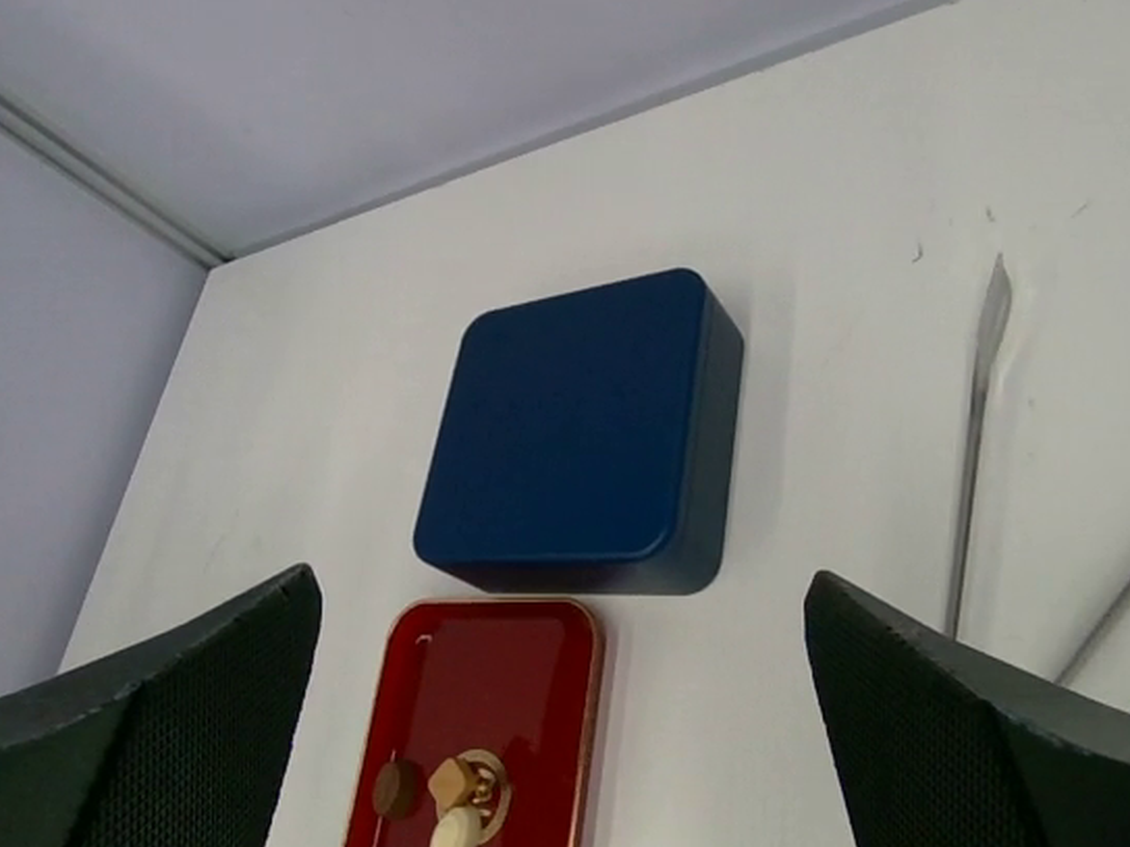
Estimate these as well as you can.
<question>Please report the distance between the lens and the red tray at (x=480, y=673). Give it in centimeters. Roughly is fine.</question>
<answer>52 centimeters.</answer>
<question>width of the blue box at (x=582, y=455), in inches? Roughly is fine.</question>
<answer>7 inches.</answer>
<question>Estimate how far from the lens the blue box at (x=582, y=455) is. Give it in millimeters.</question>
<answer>458 millimeters.</answer>
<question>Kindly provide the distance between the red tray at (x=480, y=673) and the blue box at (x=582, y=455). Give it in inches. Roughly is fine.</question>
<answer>6 inches.</answer>
